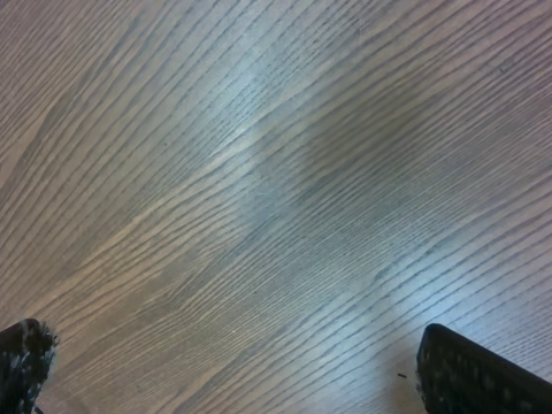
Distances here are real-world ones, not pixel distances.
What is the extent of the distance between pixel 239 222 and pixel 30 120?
20.7 cm

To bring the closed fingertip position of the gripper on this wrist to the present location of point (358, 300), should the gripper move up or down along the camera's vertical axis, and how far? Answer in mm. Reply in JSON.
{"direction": "down", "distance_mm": 47}

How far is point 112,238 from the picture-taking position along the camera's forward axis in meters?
0.336

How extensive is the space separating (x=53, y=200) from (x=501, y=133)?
0.377 m

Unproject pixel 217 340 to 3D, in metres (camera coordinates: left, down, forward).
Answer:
(0.057, 0.130, 0.358)

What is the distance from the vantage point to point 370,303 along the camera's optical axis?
33.4 centimetres

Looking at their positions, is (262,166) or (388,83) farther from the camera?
(262,166)

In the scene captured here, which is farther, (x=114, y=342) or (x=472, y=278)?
(x=114, y=342)

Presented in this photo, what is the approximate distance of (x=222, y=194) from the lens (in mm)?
316

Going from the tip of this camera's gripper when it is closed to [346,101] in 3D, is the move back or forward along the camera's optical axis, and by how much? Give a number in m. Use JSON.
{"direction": "forward", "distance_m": 0.194}

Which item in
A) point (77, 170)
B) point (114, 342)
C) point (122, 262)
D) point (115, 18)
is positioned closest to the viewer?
point (115, 18)

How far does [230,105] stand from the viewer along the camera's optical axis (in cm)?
29.4

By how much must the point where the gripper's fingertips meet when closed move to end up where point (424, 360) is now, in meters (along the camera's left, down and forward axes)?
(-0.047, 0.004, 0.002)

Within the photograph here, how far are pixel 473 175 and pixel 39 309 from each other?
42.2cm

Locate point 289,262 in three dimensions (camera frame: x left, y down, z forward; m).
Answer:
(-0.011, 0.049, 0.329)

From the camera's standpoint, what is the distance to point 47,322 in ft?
1.213

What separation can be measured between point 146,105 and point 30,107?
109mm

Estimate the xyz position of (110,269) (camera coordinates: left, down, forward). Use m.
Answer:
(0.159, 0.060, 0.345)

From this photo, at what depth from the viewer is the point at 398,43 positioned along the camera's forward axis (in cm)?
27.5

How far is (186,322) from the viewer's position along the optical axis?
35.5cm

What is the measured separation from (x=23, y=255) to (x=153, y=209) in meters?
0.153

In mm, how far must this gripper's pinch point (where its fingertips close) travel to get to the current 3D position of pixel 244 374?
303

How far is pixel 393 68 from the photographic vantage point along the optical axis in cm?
27.9

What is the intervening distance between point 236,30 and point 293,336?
26.7cm

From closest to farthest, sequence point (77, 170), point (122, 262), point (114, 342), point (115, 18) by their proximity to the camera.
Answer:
point (115, 18)
point (77, 170)
point (122, 262)
point (114, 342)

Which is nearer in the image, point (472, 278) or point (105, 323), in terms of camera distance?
point (472, 278)

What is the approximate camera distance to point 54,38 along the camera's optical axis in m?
0.288
